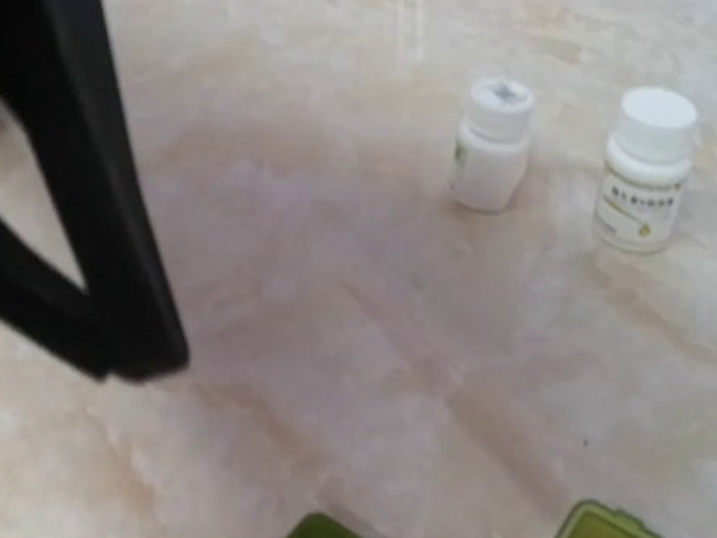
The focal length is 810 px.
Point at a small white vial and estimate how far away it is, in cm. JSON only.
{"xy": [492, 146], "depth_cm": 31.0}
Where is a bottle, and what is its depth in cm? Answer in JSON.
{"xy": [652, 142], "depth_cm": 27.5}
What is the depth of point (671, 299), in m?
0.293
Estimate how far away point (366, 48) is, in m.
0.440
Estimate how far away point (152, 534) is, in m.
0.249
